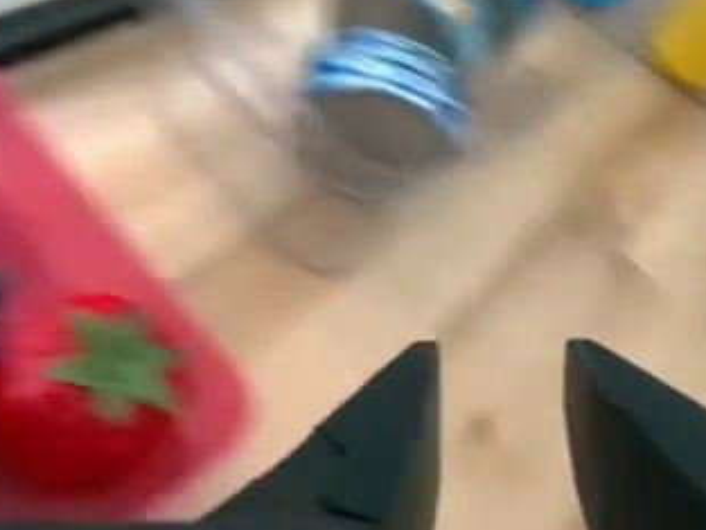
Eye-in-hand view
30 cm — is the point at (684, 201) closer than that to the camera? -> nope
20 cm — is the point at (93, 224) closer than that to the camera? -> nope
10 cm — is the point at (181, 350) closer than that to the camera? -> nope
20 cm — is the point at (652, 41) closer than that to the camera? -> nope
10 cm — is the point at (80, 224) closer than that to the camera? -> nope
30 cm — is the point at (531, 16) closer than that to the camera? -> nope
